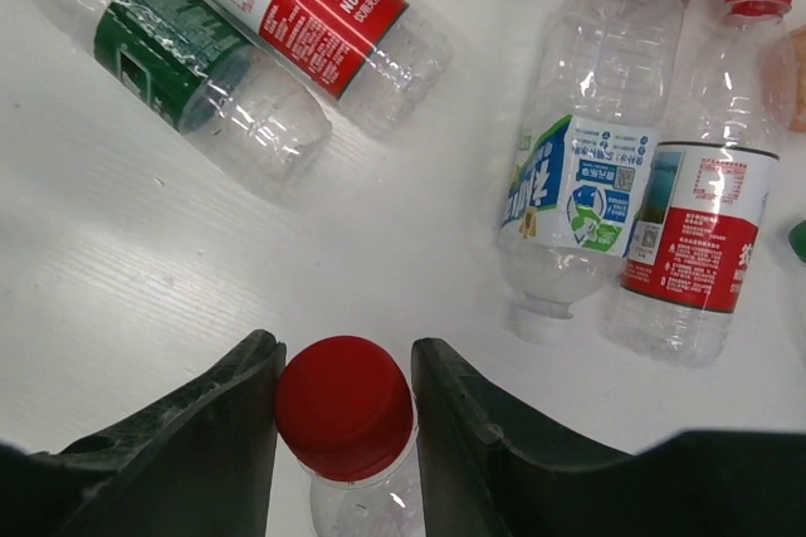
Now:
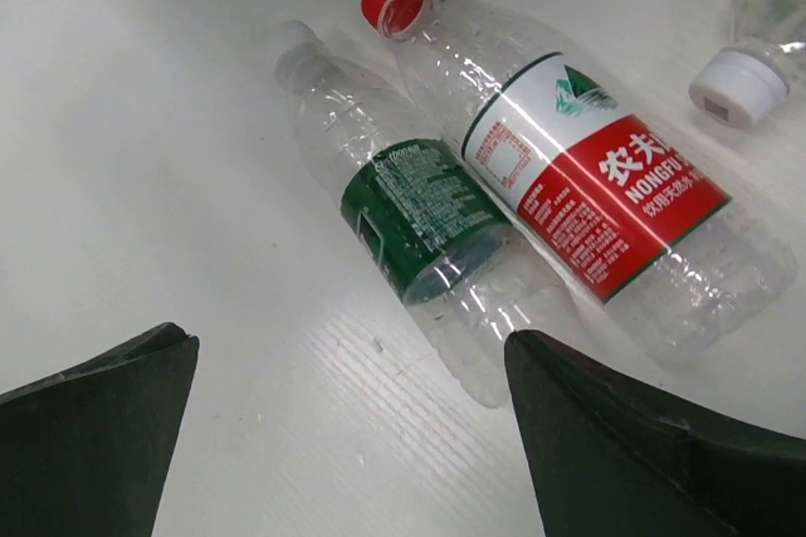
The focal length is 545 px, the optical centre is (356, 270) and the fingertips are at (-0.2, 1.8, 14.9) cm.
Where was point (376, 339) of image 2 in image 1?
[157, 175]
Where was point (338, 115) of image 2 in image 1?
out of view
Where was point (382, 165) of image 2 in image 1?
[130, 0]
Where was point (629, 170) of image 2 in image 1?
out of view
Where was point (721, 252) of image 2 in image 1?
[407, 44]
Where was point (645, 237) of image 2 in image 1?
[358, 40]
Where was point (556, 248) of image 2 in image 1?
[295, 60]
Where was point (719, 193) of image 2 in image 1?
[400, 1]
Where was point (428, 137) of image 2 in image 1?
out of view
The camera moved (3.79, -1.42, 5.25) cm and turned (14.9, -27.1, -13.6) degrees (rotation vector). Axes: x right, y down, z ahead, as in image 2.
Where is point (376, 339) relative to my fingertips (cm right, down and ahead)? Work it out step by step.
Same point in image 1: (157, 175)
Lens distortion: small
With the camera's turn undone = (157, 175) rotated by (-14.9, 27.1, 13.6) degrees = (433, 309)
Shift in x = 433 − 376 = 57 px
Pixels from centre = 433 − 356 = 77 px
Depth = (focal length × move right − pixels from centre × move ahead) ÷ shift = (545 × 3.79 − 77 × 5.25) ÷ 57 = (2065.55 − 404.25) ÷ 57 = 1661.3 ÷ 57 = 29.1 cm
Right of the camera = (x − centre x) × depth ÷ focal length = (376 − 356) × 29.1 ÷ 545 = 1.1 cm
Down from the camera = (y − centre y) × depth ÷ focal length = (339 − 270) × 29.1 ÷ 545 = 3.7 cm
Offset = (right, down, depth) − fingertips = (1.1, 3.7, 29.1) − (-0.2, 1.8, 14.9) = (1.3, 1.9, 14.2) cm
Between the fingers? no
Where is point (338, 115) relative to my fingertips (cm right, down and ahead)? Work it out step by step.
Same point in image 1: out of view, so can't triangulate
Depth by eye ≈ 26.3 cm
Right of the camera = (x − centre x) × depth ÷ focal length = (338 − 356) × 26.3 ÷ 545 = -0.9 cm
Down from the camera = (y − centre y) × depth ÷ focal length = (115 − 270) × 26.3 ÷ 545 = -7.5 cm
Offset = (right, down, depth) − fingertips = (-0.9, -7.5, 26.3) − (-0.2, 1.8, 14.9) = (-0.7, -9.3, 11.4) cm
Between the fingers? no
